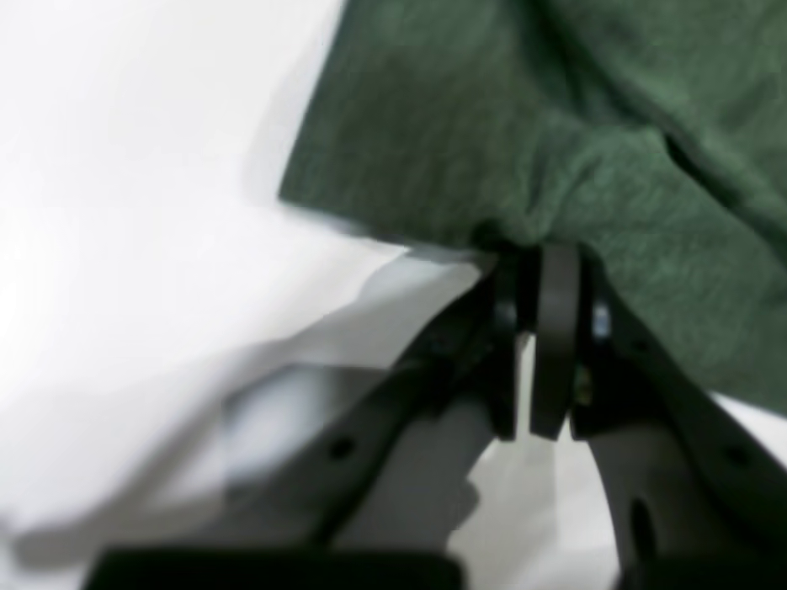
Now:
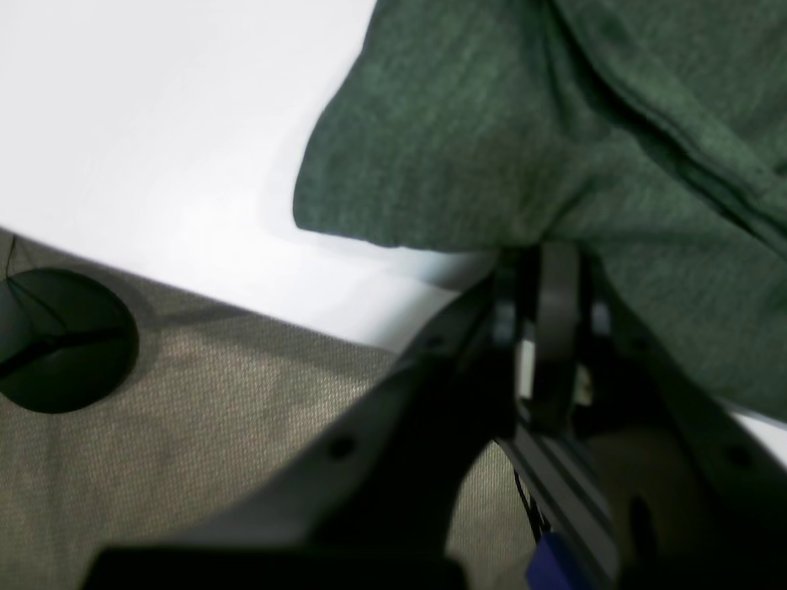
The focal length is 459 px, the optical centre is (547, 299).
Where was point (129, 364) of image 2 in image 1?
out of view
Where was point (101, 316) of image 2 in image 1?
out of view
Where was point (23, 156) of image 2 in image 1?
out of view
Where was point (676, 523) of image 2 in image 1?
on the gripper
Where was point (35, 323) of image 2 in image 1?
out of view
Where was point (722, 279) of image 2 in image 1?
moved
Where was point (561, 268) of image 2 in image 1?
on the gripper
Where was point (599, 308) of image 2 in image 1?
on the gripper
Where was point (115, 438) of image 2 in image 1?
out of view
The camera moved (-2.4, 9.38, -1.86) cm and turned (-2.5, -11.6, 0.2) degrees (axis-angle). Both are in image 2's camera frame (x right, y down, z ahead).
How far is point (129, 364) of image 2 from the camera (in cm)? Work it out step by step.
Same point in image 1: out of view, so can't triangulate
Estimated depth ≈ 67.8 cm
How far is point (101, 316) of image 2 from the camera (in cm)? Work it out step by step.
Same point in image 1: out of view, so can't triangulate
Estimated depth ≈ 64.9 cm
